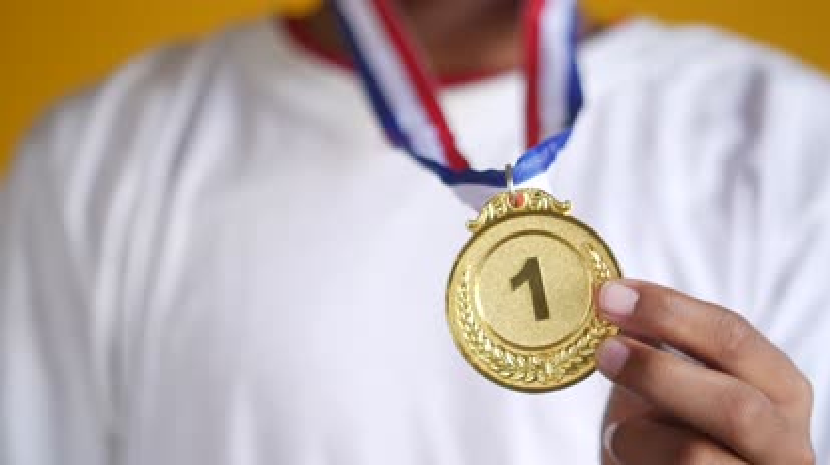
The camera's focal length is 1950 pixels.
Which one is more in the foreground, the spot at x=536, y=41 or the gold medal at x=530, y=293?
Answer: The gold medal at x=530, y=293
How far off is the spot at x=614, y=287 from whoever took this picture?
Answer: 55.6 cm
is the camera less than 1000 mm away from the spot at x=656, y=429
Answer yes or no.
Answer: Yes
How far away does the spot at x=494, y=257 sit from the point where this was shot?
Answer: 57.5 cm
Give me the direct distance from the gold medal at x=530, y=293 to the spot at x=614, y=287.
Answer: 2.7 cm
